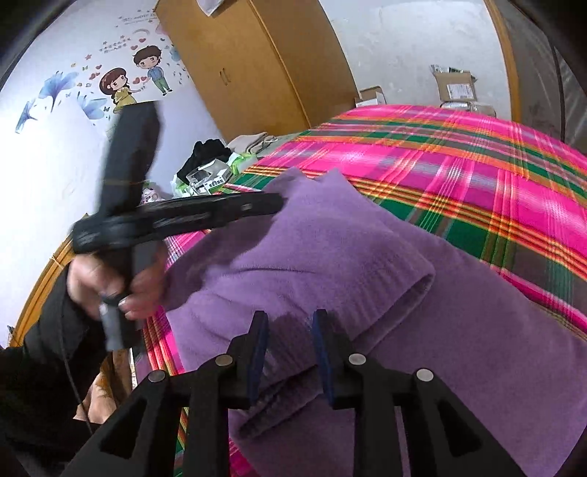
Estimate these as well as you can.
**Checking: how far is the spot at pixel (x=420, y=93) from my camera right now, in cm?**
Roughly 84 centimeters.

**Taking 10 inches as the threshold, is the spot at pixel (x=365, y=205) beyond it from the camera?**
Nope.

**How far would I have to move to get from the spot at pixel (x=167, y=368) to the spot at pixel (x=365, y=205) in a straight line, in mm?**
Roughly 229 millimeters.

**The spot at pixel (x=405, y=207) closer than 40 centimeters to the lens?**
Yep.

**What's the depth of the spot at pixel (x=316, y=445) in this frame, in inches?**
Roughly 3 inches.

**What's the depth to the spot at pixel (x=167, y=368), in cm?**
Roughly 17 centimeters.

